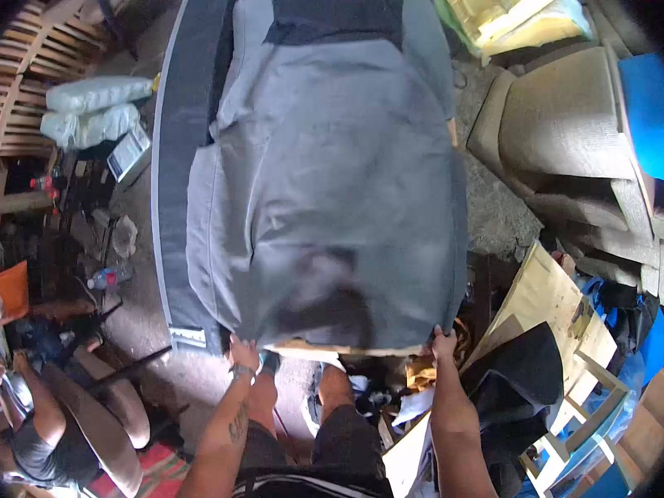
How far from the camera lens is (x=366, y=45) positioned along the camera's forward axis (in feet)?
1.61

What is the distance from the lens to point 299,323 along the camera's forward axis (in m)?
0.62

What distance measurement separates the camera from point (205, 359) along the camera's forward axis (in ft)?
3.23

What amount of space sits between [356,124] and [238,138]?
28.3 cm

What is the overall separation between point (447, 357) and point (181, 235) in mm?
669

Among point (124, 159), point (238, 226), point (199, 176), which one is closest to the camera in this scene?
point (199, 176)

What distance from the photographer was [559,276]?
0.43 meters

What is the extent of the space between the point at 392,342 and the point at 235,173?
1.913ft

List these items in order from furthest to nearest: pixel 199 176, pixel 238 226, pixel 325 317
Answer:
pixel 325 317 > pixel 238 226 > pixel 199 176

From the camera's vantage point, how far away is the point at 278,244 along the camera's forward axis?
58.6 cm

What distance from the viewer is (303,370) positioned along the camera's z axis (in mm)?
1028

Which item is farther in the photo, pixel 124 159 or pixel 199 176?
pixel 124 159

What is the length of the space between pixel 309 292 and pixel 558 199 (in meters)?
1.05

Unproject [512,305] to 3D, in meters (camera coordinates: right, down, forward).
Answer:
(0.393, 0.117, 0.442)

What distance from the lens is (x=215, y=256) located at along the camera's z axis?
1.714 ft

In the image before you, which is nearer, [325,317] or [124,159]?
[325,317]

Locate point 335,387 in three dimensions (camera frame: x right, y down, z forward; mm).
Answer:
(13, 396, 653)

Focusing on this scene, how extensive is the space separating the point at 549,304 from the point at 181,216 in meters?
0.91

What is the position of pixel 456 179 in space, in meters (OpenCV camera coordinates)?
(0.310, -0.173, 0.563)

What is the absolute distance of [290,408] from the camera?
104.7cm

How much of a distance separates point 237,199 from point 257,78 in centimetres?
31.4

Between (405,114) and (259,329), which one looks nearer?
(405,114)

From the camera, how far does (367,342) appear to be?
63.8 cm
